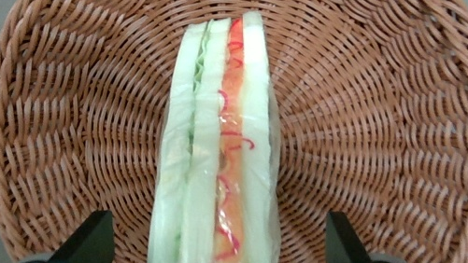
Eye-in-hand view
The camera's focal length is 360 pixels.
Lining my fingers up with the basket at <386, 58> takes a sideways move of 99 mm to the right.
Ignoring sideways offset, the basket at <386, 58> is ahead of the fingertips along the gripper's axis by 77 mm.
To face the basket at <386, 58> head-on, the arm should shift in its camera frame up.
